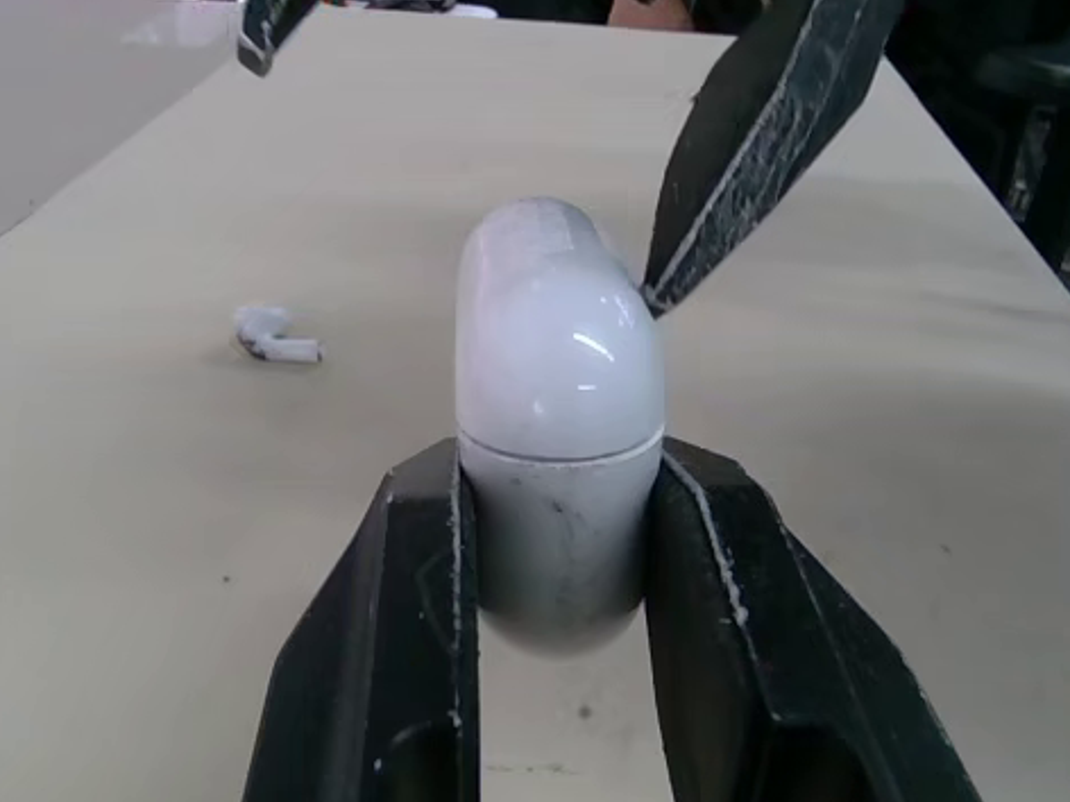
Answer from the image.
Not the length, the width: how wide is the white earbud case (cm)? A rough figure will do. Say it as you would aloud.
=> two centimetres
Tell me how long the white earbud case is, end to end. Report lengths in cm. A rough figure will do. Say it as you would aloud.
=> five centimetres
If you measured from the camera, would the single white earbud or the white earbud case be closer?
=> the white earbud case
